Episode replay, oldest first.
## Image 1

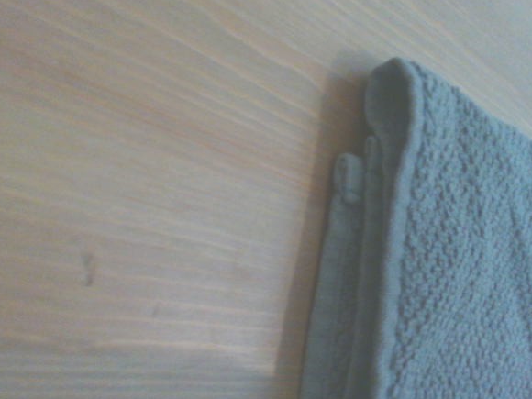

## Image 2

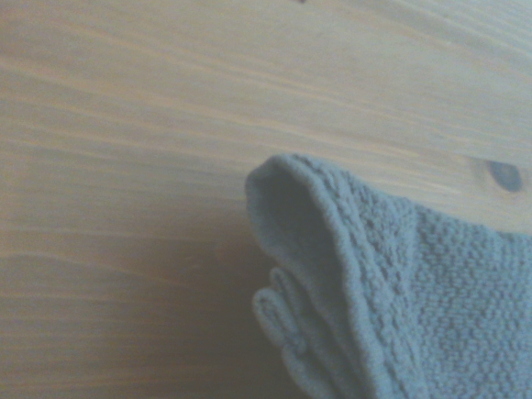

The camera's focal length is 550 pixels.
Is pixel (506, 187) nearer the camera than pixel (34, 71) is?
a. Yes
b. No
b
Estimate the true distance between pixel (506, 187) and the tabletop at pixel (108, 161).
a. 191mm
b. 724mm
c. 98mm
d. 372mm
a
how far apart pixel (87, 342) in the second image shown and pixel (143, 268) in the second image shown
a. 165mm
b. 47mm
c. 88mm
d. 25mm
d
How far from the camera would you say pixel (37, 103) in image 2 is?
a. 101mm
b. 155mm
b
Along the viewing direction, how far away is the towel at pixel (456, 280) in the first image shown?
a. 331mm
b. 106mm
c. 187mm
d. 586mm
c
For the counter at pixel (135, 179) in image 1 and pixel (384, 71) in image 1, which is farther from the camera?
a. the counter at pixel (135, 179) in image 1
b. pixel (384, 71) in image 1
b
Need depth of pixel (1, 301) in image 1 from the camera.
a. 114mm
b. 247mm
a
